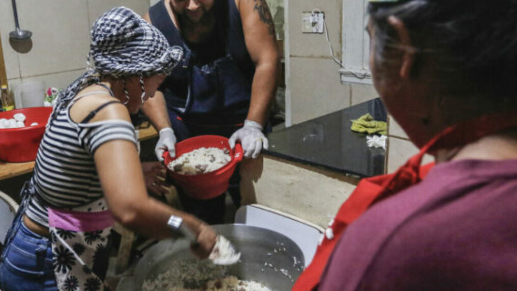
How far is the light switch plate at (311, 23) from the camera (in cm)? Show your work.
Edge pixels: (301, 22), (324, 22)
Real size ≈ 15.2 cm
Size in pixels = 324 - 301 = 23 px
Focal length ≈ 450 px
Distance = focal length · real size / size in pixels = 450 · 15.2 / 23 = 297.4 cm
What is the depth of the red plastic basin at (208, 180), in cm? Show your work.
Edge pixels: (163, 156), (243, 156)
Real size ≈ 24.2 cm
Size in pixels = 243 - 163 = 80 px
Distance = focal length · real size / size in pixels = 450 · 24.2 / 80 = 136.1 cm
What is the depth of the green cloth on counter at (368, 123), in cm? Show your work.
Edge pixels: (351, 121), (387, 127)
Real size ≈ 12.3 cm
Size in pixels = √((387 - 351)² + (127 - 121)²) = 36 px
Distance = focal length · real size / size in pixels = 450 · 12.3 / 36 = 153.8 cm
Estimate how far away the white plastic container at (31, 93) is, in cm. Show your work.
Edge pixels: (13, 92), (45, 92)
Real size ≈ 17.8 cm
Size in pixels = 45 - 13 = 32 px
Distance = focal length · real size / size in pixels = 450 · 17.8 / 32 = 250.3 cm
